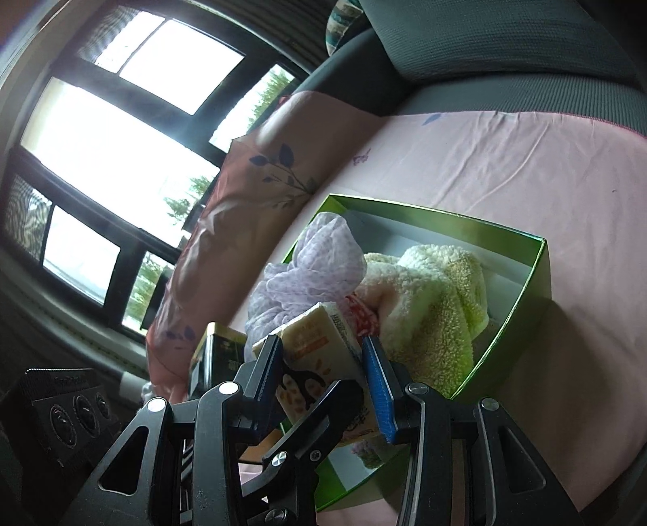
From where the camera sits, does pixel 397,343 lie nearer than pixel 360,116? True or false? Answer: true
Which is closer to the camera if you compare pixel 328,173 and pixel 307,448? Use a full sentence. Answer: Out of pixel 328,173 and pixel 307,448, closest to the camera is pixel 307,448.
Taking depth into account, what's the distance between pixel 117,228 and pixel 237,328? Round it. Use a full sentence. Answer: The real-world distance between pixel 117,228 and pixel 237,328 is approximately 108 centimeters.
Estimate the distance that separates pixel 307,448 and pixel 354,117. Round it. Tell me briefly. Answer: Straight-line distance, pixel 307,448 to pixel 354,117: 64 centimeters.
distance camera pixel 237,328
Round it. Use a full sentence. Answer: Measured from the camera, pixel 237,328 is 56 centimeters away.
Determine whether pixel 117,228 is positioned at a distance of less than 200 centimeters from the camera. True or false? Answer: true
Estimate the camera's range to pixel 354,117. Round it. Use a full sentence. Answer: The distance from the camera to pixel 354,117 comes out to 52 centimeters.
